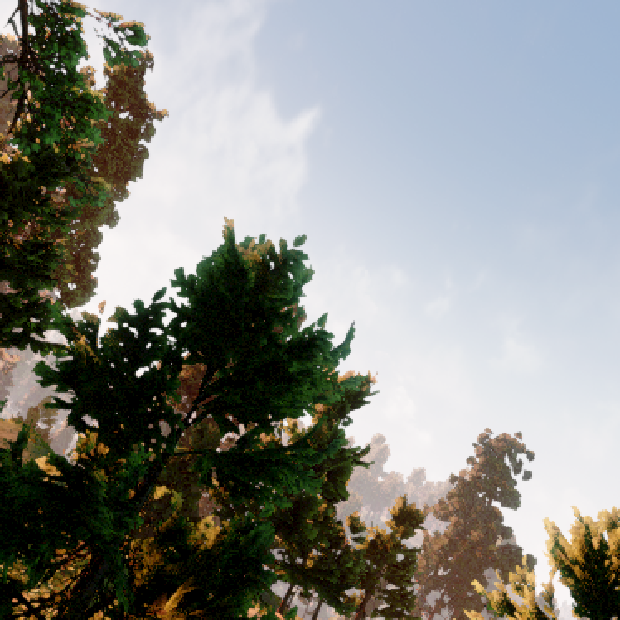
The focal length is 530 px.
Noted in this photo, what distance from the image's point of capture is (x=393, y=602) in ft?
104

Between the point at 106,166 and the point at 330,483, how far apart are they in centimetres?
3218

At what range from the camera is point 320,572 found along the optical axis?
56.9ft

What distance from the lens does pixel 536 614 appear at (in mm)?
3415

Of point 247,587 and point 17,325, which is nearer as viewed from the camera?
point 247,587

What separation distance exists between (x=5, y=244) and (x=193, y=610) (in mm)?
16052

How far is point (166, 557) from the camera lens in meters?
3.11

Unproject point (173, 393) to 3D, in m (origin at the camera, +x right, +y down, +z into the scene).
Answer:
(-0.61, 0.38, 2.27)

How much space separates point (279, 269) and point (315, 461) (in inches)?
46.1

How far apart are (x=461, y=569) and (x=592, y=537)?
243 ft

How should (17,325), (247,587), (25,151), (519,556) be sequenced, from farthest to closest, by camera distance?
(519,556), (17,325), (25,151), (247,587)

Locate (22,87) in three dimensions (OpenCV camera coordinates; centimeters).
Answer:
(-588, -445, 1113)

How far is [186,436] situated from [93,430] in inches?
1449

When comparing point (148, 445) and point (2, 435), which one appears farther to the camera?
point (2, 435)

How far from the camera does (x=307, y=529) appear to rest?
16664 mm

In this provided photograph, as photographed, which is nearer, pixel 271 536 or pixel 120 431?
pixel 120 431

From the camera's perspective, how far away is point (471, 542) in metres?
70.2

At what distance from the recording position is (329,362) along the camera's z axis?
2895 mm

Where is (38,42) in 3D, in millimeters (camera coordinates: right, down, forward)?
(-5894, -5684, 11967)

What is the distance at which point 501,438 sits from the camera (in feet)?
251

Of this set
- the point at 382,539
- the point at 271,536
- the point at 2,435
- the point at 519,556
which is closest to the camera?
the point at 271,536

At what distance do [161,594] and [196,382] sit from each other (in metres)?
39.4

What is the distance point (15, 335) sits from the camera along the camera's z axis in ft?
51.0
